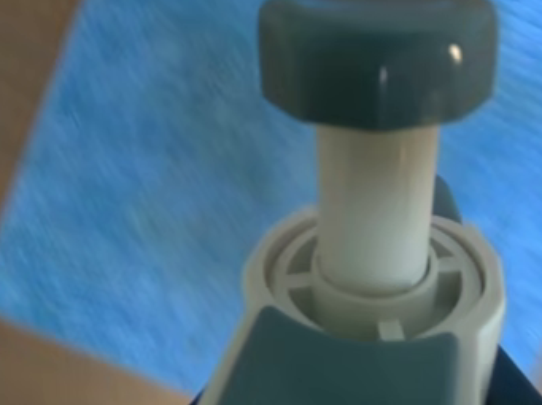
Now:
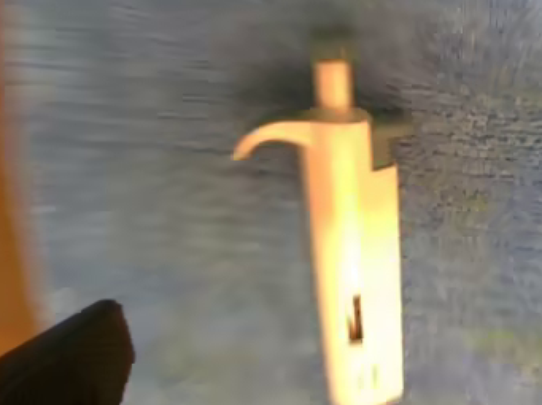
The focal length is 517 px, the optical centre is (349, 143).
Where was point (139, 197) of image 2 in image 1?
[174, 67]
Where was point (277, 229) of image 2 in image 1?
[280, 128]
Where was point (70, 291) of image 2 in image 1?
[67, 134]
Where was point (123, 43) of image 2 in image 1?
out of view
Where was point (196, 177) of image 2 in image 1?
[231, 65]
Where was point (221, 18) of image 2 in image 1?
out of view
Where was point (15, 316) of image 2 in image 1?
out of view
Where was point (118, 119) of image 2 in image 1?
out of view
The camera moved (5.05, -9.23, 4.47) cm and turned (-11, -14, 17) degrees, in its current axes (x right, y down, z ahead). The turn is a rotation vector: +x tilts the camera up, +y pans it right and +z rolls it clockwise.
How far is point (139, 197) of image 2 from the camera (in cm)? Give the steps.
Same point in image 1: (174, 67)
Lens distortion: small
With the camera's turn undone = (174, 67) rotated by (11, 14, -17) degrees = (273, 6)
Shift in y = 6 - 197 = -191 px
Pixels from centre = 6 - 143 = -137 px
Depth = (focal length * move down - pixels from centre * move ahead) / shift = (517 * (-9.23) - (-137) * 4.47) / (-191) = (-4771.91 - (-612.39)) / (-191) = -4159.52 / (-191) = 21.8 cm
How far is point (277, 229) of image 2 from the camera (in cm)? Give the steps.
Same point in image 1: (280, 128)
Lens distortion: small
With the camera's turn undone = (280, 128) rotated by (11, 14, -17) degrees = (389, 31)
Shift in y = 31 - 229 = -198 px
Pixels from centre = 31 - 143 = -112 px
Depth = (focal length * move down - pixels from centre * move ahead) / shift = (517 * (-9.23) - (-112) * 4.47) / (-198) = (-4771.91 - (-500.64)) / (-198) = -4271.27 / (-198) = 21.6 cm
